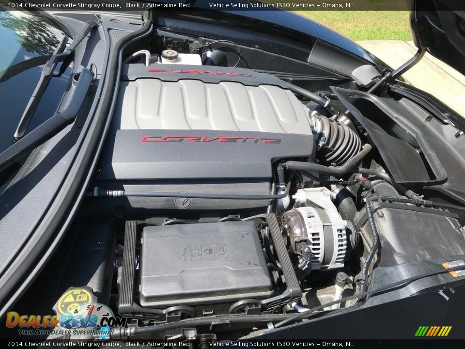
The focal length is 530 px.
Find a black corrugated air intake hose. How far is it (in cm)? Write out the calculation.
Position in the image: (334, 140)
Opposite edges: (310, 115), (350, 158)
Span in pixels = sqrt((350 - 310)^2 + (158 - 115)^2) = 59 px
Physical span ≈ 15.4 cm
Distance = focal length * physical span / span in pixels = 530 * 15.4 / 59 = 138.3 cm
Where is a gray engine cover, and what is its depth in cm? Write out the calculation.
Position in the image: (200, 135)
Opposite edges: (105, 145), (309, 126)
Span in pixels = sqrt((309 - 105)^2 + (145 - 126)^2) = 205 px
Physical span ≈ 47.9 cm
Distance = focal length * physical span / span in pixels = 530 * 47.9 / 205 = 123.8 cm
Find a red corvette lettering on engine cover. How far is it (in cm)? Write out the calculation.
Position in the image: (209, 139)
Opposite edges: (140, 138), (281, 139)
Span in pixels = sqrt((281 - 140)^2 + (139 - 138)^2) = 141 px
Physical span ≈ 32.4 cm
Distance = focal length * physical span / span in pixels = 530 * 32.4 / 141 = 121.8 cm
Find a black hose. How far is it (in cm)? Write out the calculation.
Position in the image: (186, 194)
Opposite edges: (89, 194), (286, 196)
Span in pixels = sqrt((286 - 89)^2 + (196 - 194)^2) = 197 px
Physical span ≈ 43.2 cm
Distance = focal length * physical span / span in pixels = 530 * 43.2 / 197 = 116.2 cm
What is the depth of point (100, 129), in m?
1.16
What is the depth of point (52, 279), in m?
1.04
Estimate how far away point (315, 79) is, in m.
1.73
